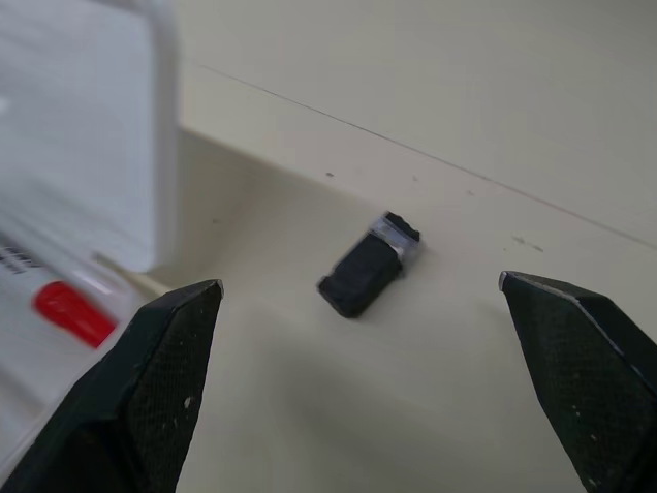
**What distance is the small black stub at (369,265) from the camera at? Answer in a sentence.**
The range from the camera to the small black stub at (369,265) is 0.144 meters.

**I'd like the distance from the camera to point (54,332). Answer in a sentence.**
Point (54,332) appears at a camera distance of 0.149 meters.

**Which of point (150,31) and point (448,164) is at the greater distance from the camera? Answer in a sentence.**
Between point (150,31) and point (448,164), the greater distance from the camera belongs to point (448,164).

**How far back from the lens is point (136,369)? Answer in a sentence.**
From the lens, point (136,369) is about 0.060 meters away.

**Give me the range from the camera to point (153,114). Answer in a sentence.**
Point (153,114) sits 0.115 meters from the camera.

